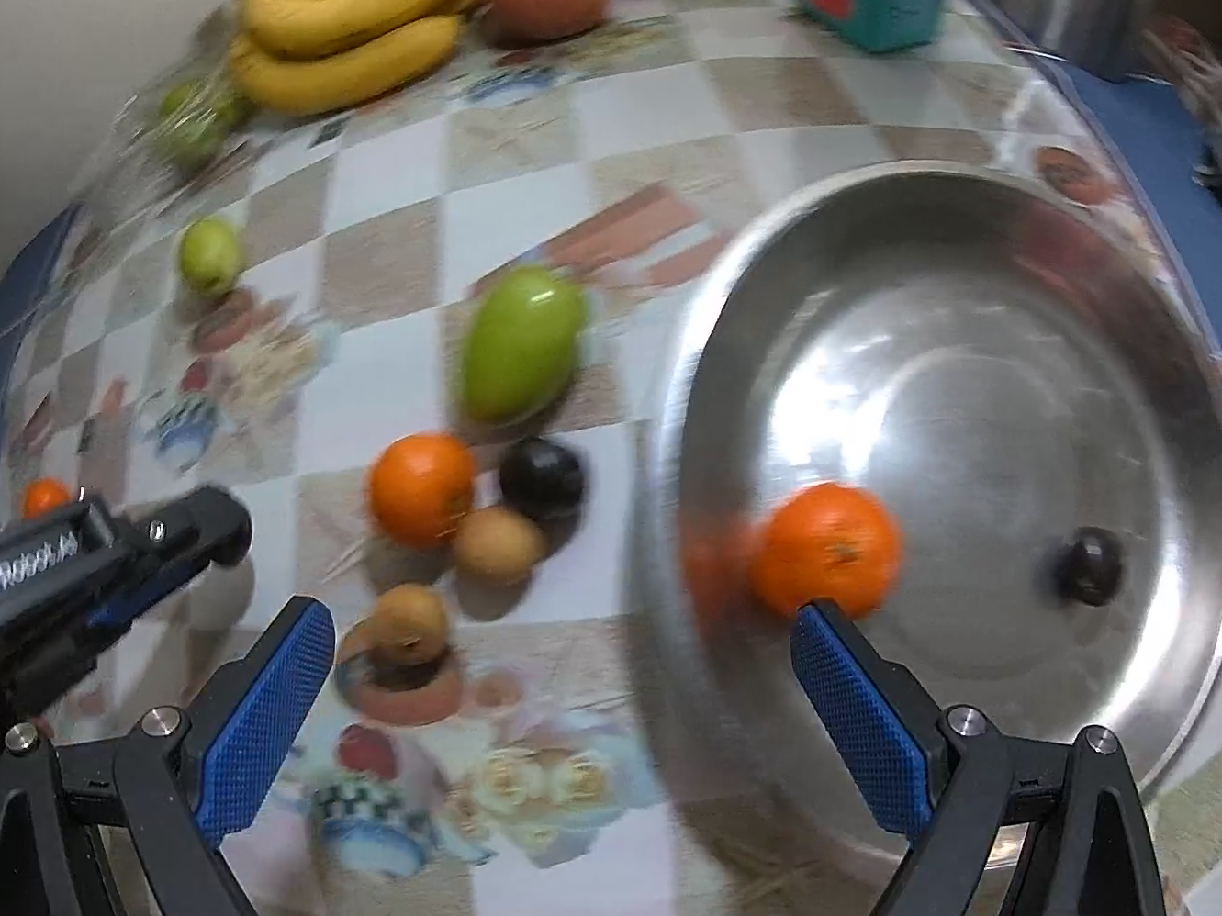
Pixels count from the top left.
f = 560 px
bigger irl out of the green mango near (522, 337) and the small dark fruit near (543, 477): the green mango
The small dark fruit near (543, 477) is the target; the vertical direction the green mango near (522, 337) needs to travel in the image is down.
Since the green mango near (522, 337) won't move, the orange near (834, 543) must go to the left in the image to meet it.
